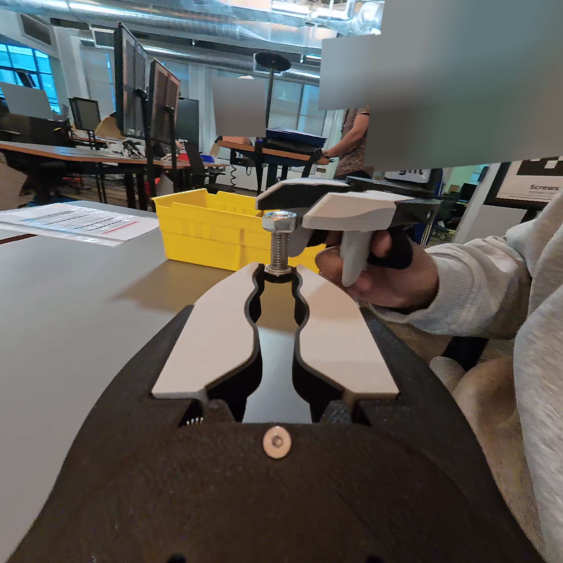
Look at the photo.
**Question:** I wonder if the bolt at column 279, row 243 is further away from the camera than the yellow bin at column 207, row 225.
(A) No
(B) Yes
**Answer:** A

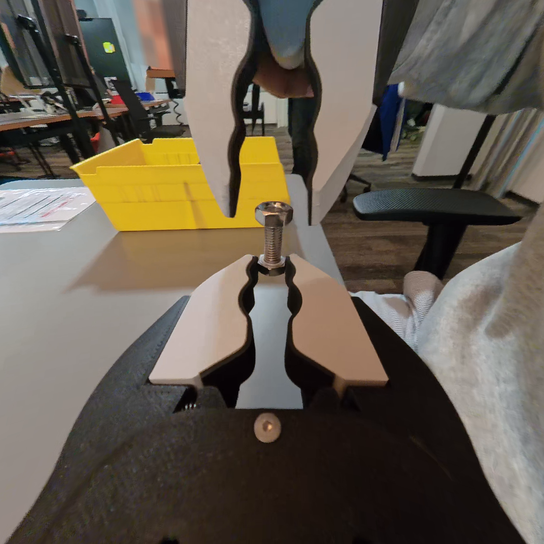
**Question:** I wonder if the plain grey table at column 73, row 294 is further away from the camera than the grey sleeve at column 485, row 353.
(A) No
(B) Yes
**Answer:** B

